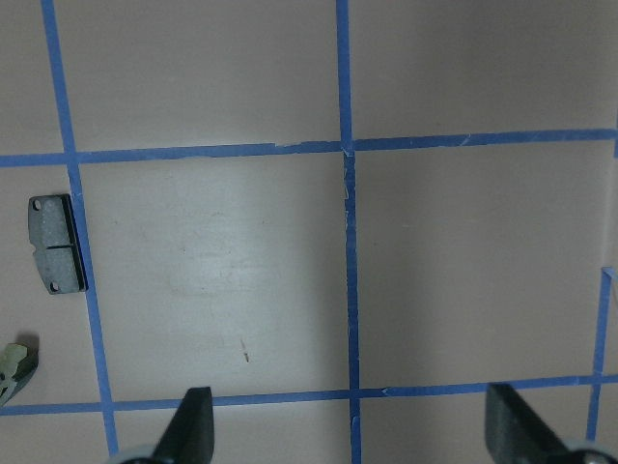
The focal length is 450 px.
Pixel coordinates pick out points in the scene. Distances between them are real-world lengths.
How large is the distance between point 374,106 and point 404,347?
227mm

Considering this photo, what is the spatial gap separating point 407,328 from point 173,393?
236 mm

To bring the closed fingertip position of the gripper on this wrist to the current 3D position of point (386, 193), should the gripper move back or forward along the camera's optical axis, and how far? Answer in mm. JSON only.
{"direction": "forward", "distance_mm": 241}

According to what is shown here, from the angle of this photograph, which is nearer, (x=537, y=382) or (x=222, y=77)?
(x=222, y=77)

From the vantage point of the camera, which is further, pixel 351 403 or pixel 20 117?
pixel 351 403

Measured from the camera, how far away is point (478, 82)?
0.384m

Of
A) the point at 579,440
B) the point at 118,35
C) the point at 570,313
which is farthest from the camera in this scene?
the point at 579,440

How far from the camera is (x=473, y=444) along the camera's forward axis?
456 millimetres

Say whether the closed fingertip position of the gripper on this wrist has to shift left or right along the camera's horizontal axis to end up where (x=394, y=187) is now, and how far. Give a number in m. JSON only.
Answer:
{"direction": "right", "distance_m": 0.062}

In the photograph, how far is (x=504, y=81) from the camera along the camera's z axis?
38.4cm

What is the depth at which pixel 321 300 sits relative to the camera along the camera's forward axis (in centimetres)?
42.0

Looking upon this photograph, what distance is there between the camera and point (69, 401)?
435mm

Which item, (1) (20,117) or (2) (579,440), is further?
(2) (579,440)

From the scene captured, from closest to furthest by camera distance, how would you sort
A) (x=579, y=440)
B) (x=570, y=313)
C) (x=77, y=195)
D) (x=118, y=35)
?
(x=118, y=35), (x=77, y=195), (x=570, y=313), (x=579, y=440)

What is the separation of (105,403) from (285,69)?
14.10 inches

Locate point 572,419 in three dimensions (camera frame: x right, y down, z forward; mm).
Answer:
(264, 188, 452)

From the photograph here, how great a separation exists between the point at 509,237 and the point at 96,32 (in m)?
0.400

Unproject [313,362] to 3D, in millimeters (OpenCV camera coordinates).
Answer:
(2, 124, 433)

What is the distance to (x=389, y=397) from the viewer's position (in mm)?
442

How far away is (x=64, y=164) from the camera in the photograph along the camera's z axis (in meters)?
0.389

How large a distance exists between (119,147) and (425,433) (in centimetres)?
39.9

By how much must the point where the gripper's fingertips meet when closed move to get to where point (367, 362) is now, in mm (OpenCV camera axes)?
(42, 67, 274)

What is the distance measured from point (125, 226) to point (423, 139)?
0.906ft

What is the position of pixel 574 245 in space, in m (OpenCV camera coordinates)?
(0.244, 0.010, 0.415)

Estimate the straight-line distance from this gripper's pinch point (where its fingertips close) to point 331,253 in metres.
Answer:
0.254

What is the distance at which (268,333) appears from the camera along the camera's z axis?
426 millimetres

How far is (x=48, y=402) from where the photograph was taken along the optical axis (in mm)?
434
